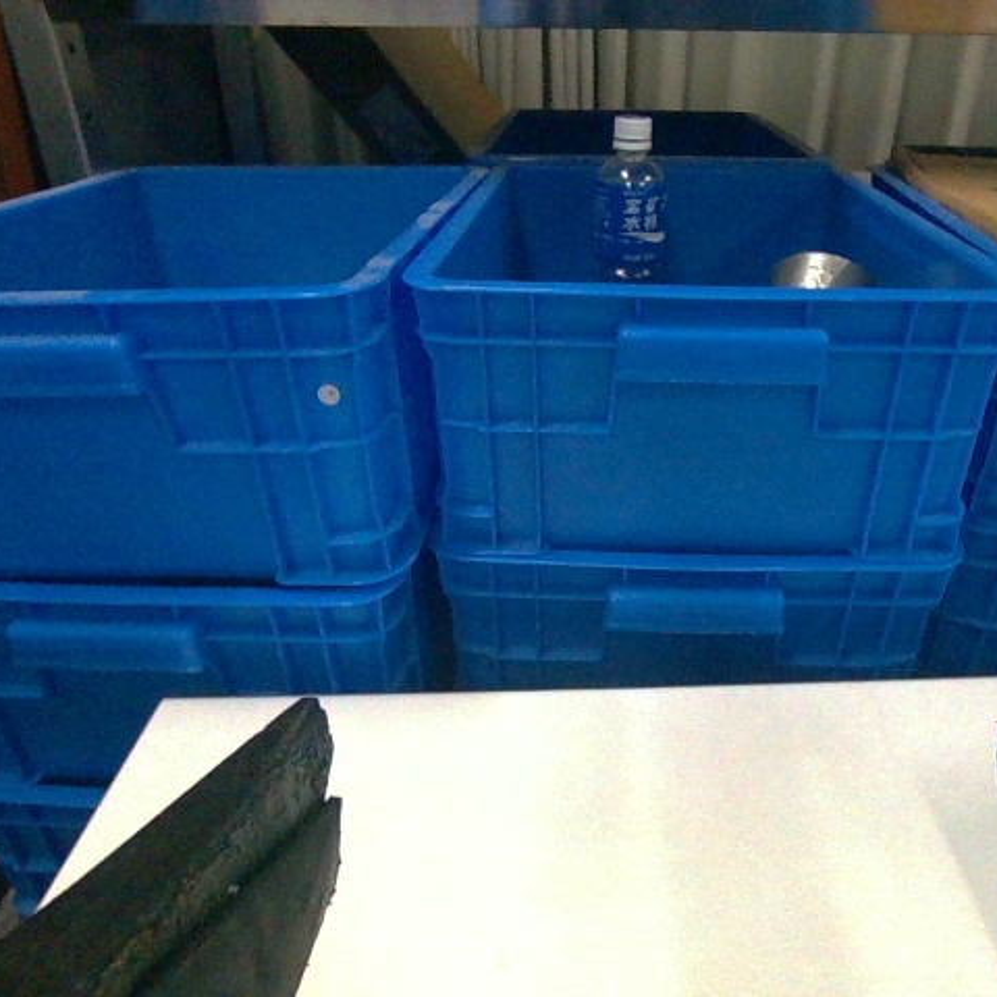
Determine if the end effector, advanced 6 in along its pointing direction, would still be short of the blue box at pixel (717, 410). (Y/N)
Y
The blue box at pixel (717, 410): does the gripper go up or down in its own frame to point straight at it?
Down
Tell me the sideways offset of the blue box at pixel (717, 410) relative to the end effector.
Right by 2.1 in
